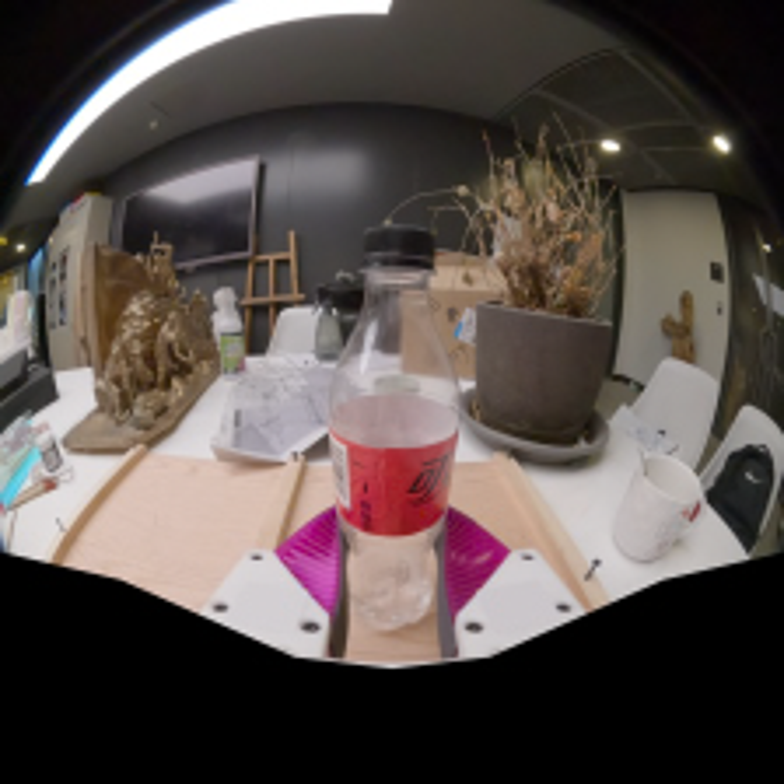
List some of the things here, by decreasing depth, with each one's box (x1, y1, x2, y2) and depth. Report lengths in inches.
1. white chair: [266, 304, 318, 354]; 50.4 in
2. gray plant saucer: [458, 388, 609, 466]; 16.1 in
3. gray plant pot: [476, 301, 612, 444]; 14.1 in
4. wooden tray: [49, 444, 606, 662]; 9.0 in

